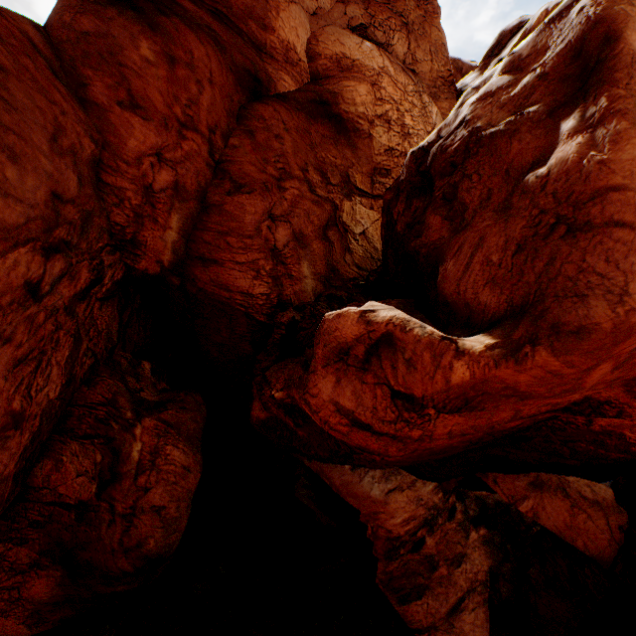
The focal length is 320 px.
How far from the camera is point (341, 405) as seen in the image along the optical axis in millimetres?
6910

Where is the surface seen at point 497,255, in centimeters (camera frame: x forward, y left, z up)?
(561, -316, 109)

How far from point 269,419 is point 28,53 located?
45.0ft

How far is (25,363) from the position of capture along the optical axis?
30.9 feet

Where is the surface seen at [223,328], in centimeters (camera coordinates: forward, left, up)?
(1422, 424, -47)

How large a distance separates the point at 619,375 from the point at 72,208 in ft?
46.5

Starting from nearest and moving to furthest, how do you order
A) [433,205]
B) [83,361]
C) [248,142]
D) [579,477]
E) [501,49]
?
1. [433,205]
2. [579,477]
3. [83,361]
4. [248,142]
5. [501,49]

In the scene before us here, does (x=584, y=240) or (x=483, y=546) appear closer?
(x=584, y=240)

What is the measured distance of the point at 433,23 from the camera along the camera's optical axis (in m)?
21.8

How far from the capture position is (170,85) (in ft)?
37.7

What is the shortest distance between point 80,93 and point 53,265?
643cm

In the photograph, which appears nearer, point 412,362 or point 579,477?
point 412,362

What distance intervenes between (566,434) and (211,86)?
1609cm

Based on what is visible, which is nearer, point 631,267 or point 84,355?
point 631,267

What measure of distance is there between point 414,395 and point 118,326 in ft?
44.4

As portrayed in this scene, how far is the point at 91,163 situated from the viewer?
36.3 ft

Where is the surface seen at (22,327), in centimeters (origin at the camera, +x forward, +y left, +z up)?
(901, 837, -27)

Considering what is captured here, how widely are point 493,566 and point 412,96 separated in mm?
20132

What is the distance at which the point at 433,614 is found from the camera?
952 cm

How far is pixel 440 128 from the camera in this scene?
8.65 metres

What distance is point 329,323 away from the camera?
21.3ft

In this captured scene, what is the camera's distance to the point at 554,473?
418 inches

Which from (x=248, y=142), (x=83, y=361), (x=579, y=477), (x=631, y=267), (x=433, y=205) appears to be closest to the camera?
(x=631, y=267)
